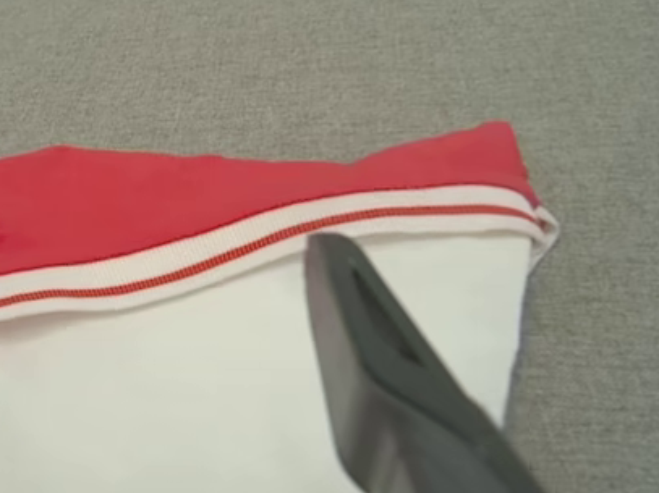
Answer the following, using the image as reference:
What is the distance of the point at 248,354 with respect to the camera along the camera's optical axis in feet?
0.612

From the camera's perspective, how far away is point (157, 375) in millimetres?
184

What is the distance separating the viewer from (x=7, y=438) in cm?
17.2

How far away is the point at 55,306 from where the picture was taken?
0.616ft

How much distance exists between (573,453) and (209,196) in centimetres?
10.5

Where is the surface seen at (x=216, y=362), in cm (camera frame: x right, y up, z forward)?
(-2.6, -2.7, 18.5)

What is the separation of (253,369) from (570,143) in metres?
0.133

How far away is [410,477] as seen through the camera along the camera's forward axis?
3.13 inches

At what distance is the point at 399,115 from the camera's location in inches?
10.87

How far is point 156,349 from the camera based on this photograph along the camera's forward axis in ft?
0.618

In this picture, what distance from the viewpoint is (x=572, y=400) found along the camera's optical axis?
0.677 ft

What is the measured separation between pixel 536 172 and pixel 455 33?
79 millimetres

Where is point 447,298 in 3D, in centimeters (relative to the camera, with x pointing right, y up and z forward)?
(2.5, -1.1, 19.2)

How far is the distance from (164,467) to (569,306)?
0.112 metres

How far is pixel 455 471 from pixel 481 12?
270 millimetres

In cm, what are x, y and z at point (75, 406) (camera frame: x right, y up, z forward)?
(-5.7, -3.7, 17.9)

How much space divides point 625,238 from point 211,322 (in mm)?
115

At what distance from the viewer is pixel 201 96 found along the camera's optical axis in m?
0.290
